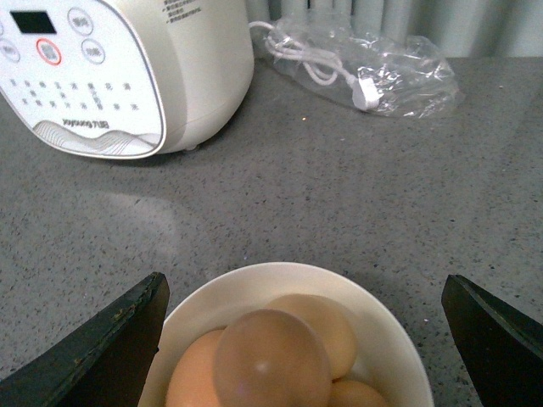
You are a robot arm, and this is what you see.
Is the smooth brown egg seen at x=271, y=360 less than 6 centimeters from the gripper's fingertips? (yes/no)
yes
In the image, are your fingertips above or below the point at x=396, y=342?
above
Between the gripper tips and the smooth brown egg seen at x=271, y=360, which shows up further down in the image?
the smooth brown egg seen at x=271, y=360
